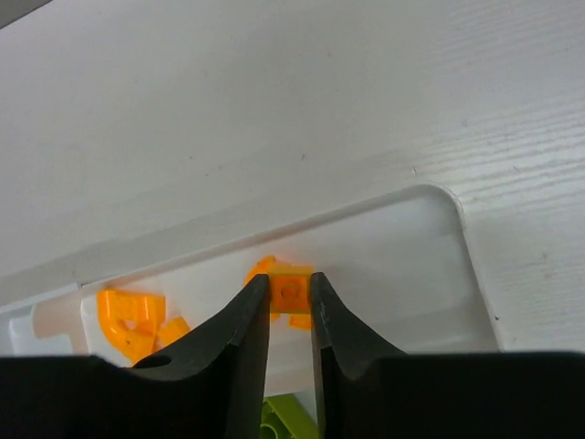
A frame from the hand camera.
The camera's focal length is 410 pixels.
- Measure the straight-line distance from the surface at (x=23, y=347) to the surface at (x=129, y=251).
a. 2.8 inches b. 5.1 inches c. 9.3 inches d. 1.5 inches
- b. 5.1 inches
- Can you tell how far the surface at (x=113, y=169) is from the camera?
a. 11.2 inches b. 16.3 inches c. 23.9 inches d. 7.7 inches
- a. 11.2 inches
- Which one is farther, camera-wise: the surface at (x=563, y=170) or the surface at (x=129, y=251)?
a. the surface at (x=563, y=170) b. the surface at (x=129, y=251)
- b. the surface at (x=129, y=251)
